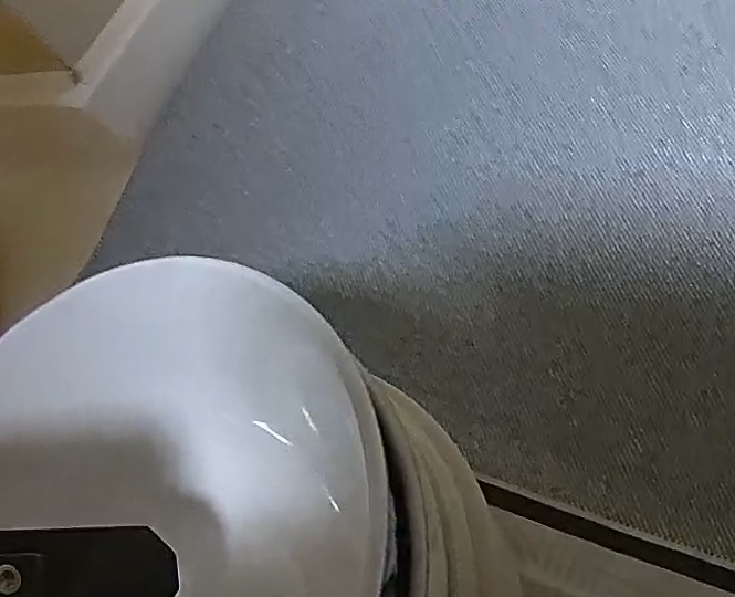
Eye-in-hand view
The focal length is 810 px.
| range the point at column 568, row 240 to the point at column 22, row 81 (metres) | 0.245 |
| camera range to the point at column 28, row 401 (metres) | 0.164 |
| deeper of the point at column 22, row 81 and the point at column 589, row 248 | point at column 22, row 81 |
